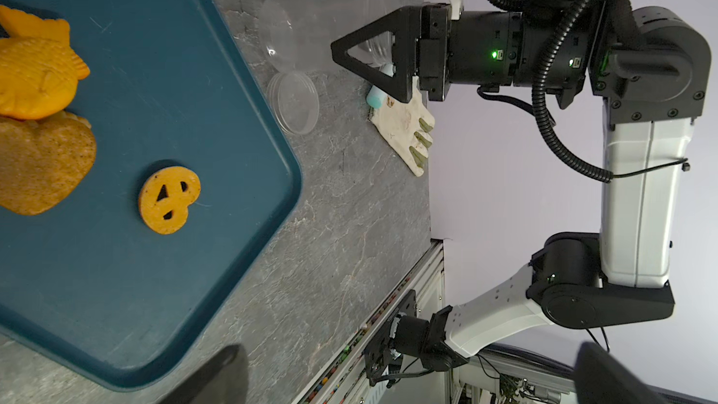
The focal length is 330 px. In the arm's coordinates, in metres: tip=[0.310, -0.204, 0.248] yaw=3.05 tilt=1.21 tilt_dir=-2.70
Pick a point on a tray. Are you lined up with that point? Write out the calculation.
Tray: at (109, 294)
Where the gripper would land if it went straight down: (42, 279)
Error right in the picture ≈ 0.032 m
Error up in the picture ≈ -0.017 m
Picture right, in the arm's axes = (cos(yaw), sin(yaw)) = (cos(3.05), sin(3.05)) = (-0.996, 0.091)
Picture up, in the arm's axes = (-sin(yaw), cos(yaw)) = (-0.091, -0.996)
Move = error right * picture right + error up * picture up = 0.032 * (-0.996, 0.091) + (-0.017) * (-0.091, -0.996) = (-0.030, 0.020) m
New position = tip + move = (0.310, -0.204) + (-0.030, 0.020) = (0.280, -0.184) m
Distance to move = sqrt((-0.030)^2 + 0.020^2) = 0.036 m
Lined up (within 0.02 m)? 0.036 >= 0.02, so no
